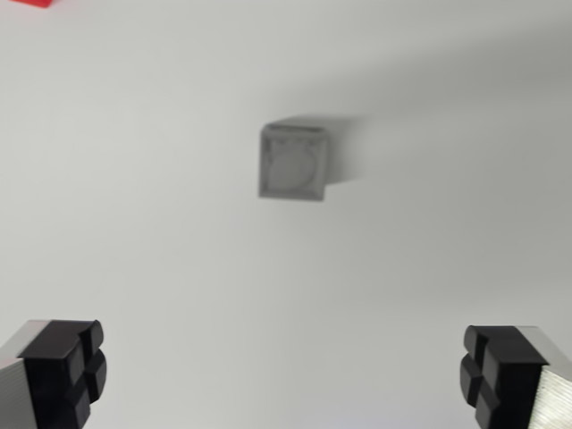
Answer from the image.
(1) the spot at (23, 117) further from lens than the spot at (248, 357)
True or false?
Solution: false
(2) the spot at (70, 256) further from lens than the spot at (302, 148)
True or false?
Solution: true
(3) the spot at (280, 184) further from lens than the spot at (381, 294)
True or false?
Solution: false
